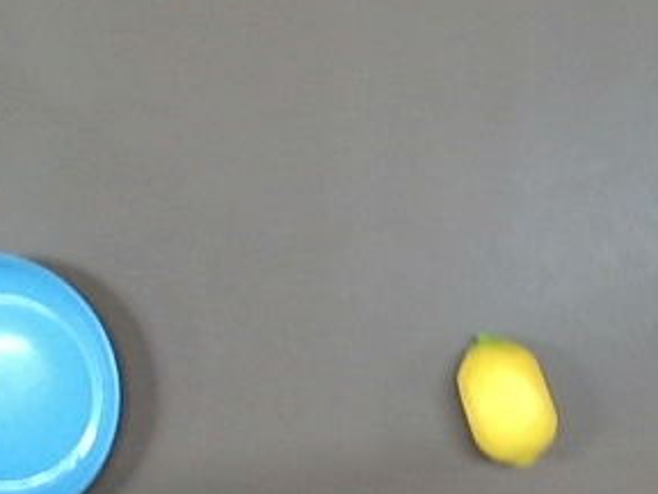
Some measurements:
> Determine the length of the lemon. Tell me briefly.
Roughly 9.0 cm at its longest.
